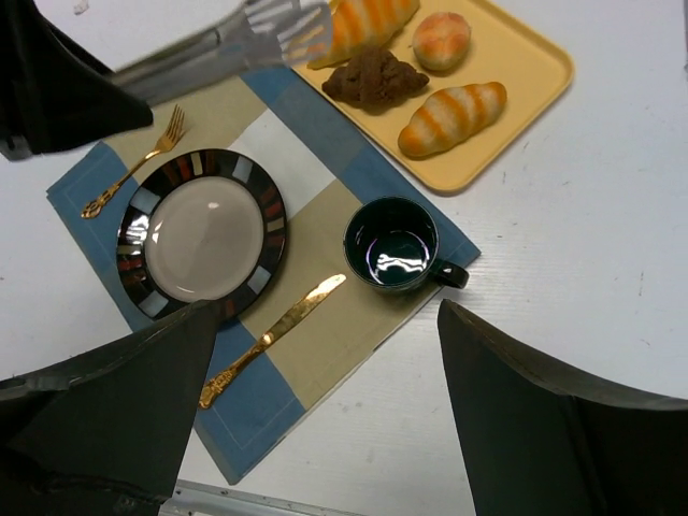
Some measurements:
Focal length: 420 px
For someone standing in front of the camera and facing it, is the bread at (x=455, y=113) to their right or left?
[A] right [B] left

[B]

If someone looks at this photo as it is, which side, right or left, should they search for the round plate at (x=201, y=235)?
[A] right [B] left

[B]

Reading the image from its top edge downward, does the bread at (x=455, y=113) come after the gold knife at (x=216, y=386)?
[A] no [B] yes

[A]

